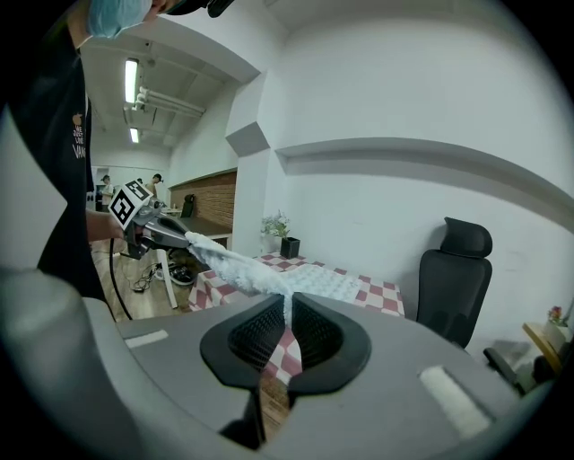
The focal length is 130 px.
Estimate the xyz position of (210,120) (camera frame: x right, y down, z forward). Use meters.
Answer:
(-1.308, -1.776, 1.750)

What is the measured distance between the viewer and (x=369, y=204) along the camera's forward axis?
70.7cm

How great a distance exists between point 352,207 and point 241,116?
3.420 feet

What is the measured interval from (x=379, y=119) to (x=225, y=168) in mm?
1478

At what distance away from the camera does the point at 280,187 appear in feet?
3.323

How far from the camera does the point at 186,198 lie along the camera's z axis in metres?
2.464

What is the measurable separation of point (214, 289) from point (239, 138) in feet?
3.440

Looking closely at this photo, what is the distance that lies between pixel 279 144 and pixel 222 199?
1216 mm

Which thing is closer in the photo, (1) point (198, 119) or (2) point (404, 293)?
(2) point (404, 293)

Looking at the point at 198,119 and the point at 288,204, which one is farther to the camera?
the point at 198,119

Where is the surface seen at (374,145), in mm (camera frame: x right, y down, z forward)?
(475, -441, 605)

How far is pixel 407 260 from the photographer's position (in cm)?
58.7

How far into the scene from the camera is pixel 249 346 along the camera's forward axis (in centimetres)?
6.3

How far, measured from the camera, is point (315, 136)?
70.7 centimetres

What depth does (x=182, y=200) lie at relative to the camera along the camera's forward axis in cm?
307.5

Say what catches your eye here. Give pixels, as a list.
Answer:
- towel (315, 280)

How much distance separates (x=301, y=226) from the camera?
97.4cm

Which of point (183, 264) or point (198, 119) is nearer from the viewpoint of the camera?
point (183, 264)
